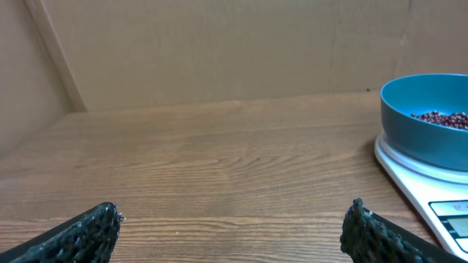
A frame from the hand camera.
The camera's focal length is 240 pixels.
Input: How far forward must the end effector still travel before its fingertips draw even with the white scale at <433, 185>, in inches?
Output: 5.9 in
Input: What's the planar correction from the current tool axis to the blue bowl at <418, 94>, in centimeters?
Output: Right 28.3 cm and down 3.5 cm
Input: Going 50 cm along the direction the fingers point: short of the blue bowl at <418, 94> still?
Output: No
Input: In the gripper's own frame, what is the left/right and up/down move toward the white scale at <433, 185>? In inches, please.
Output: Right 9.2 in and down 4.2 in
